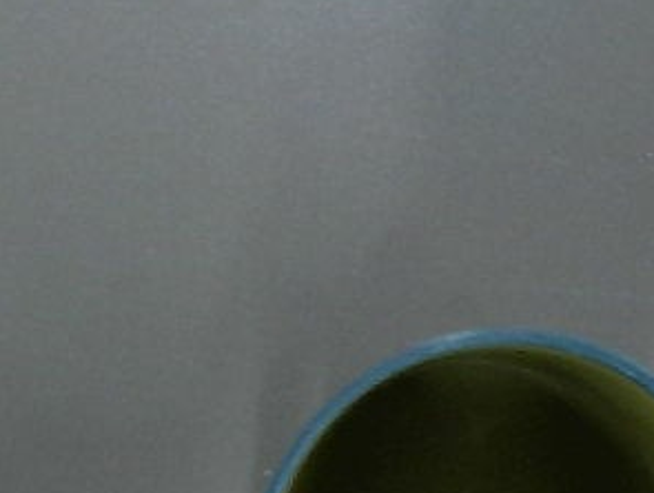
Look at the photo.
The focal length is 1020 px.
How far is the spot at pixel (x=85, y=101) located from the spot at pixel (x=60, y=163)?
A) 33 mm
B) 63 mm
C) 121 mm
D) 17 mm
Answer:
D
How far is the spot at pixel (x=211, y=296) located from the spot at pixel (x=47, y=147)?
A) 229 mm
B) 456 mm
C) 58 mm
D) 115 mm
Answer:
C
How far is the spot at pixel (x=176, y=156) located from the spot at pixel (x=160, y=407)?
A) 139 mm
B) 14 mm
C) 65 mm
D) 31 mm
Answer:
C
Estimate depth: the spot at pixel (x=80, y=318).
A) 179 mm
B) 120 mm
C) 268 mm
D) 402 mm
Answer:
C
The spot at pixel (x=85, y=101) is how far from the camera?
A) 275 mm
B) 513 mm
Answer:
A
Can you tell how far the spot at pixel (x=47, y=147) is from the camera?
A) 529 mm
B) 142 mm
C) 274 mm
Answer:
C
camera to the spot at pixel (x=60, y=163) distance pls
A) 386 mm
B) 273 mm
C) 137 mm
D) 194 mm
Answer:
B
